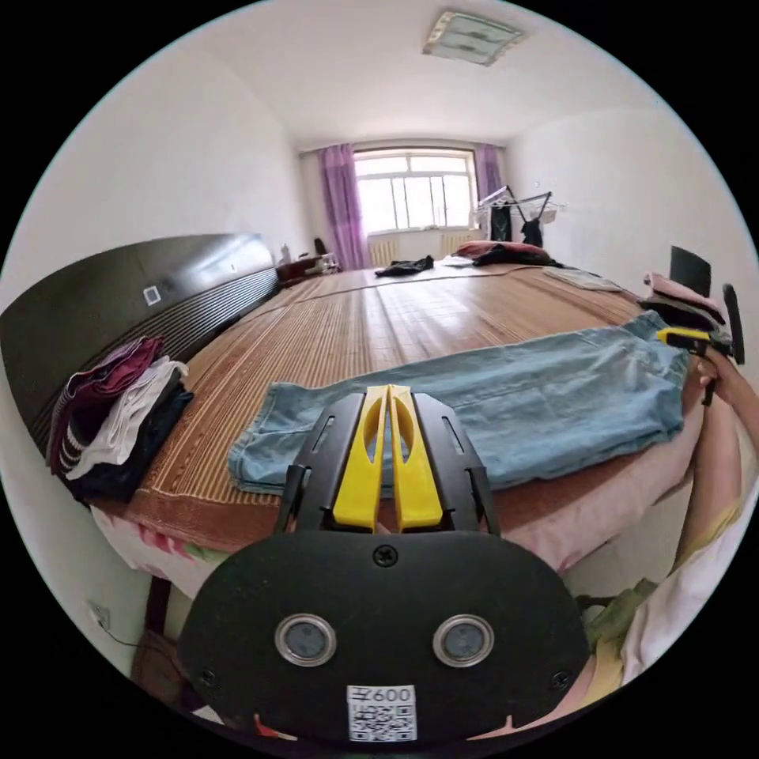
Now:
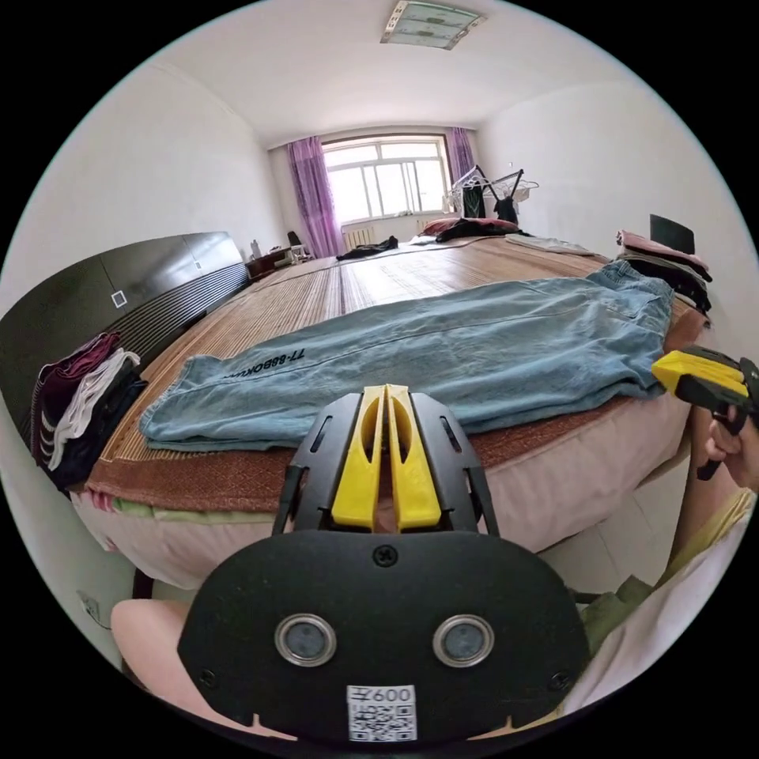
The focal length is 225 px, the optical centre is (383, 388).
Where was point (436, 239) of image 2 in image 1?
[473, 263]
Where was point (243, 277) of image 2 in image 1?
[273, 282]
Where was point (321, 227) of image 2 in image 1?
[348, 236]
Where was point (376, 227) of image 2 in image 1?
[402, 240]
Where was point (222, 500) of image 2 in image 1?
hidden
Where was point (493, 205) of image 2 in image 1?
[520, 226]
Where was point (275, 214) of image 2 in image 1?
[304, 219]
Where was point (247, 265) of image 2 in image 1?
[276, 270]
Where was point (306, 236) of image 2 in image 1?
[332, 243]
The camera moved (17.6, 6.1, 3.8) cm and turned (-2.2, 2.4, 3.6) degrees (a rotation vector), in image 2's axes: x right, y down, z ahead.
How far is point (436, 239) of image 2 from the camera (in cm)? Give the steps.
Match in image 1: (473, 263)
Lens distortion: too large to triangulate
Depth ≈ 156.6 cm
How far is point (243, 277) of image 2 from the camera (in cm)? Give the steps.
Match in image 1: (273, 282)
Lens distortion: too large to triangulate
Depth ≈ 211.5 cm
